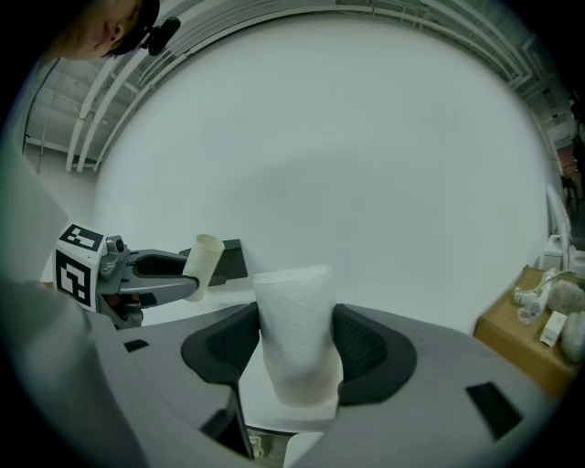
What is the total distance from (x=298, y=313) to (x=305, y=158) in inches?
12.65

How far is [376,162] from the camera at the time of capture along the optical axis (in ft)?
0.930

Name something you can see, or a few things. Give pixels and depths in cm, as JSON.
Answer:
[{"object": "new roll", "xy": [294, 329], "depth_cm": 8.8}]

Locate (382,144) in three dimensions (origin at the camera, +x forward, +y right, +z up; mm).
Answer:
(279, 221, 224)

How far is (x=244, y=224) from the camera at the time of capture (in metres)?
0.331

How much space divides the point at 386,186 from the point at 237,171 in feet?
1.231

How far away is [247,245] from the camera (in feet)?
1.086

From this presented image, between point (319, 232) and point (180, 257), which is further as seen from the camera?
point (319, 232)

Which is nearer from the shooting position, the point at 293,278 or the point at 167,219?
the point at 293,278

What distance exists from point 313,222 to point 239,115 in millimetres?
409

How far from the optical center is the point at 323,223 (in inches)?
11.98

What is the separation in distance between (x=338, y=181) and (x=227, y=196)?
28.4 centimetres

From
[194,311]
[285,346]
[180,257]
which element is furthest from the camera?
[194,311]

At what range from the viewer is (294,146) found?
0.310 m

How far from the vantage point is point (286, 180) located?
312mm

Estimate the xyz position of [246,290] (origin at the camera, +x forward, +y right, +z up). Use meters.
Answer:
(0.336, -0.128, -0.149)

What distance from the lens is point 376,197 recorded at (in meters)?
0.286

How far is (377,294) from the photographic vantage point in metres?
0.291
